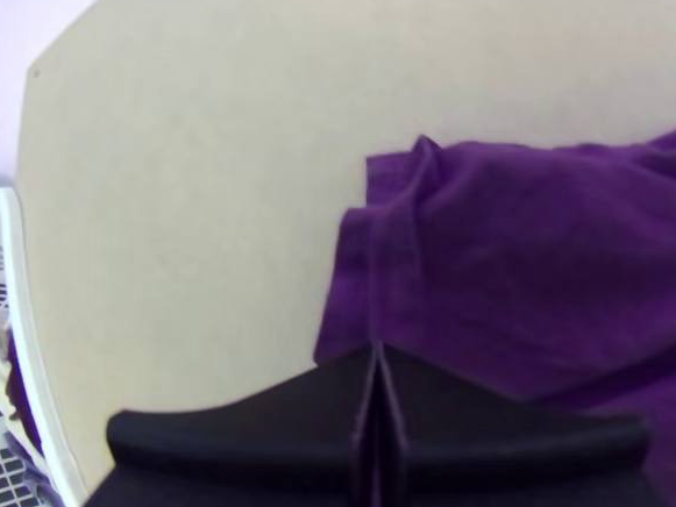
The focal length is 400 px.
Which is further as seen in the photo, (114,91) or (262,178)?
(114,91)

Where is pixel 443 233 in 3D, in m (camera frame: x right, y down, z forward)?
(0.038, -0.007, 0.142)

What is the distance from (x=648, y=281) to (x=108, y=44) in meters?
0.359

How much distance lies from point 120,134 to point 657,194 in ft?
0.928

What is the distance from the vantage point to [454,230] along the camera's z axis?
0.462ft

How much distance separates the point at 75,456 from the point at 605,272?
0.330 metres

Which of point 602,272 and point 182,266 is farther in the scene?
point 182,266

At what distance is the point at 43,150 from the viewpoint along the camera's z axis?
24.9 centimetres

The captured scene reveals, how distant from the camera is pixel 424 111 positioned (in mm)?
163

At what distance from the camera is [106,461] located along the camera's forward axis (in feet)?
0.662

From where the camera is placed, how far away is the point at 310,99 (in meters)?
0.180

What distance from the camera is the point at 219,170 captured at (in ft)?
0.624

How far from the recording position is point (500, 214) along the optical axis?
0.441 feet

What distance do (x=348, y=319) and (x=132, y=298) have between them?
5.00 inches

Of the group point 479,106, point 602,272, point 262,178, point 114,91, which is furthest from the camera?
point 114,91

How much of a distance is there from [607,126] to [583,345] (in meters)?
0.095

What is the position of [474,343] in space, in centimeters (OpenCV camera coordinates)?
(5.0, 3.4, 14.0)

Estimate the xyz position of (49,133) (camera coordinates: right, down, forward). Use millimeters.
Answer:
(-233, -94, 249)

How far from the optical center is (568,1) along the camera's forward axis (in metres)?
0.147

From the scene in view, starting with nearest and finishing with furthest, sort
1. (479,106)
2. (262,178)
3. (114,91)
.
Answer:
(479,106) → (262,178) → (114,91)

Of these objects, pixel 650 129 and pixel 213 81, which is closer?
pixel 650 129

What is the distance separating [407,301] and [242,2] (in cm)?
19.6

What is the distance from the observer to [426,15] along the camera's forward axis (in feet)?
0.549
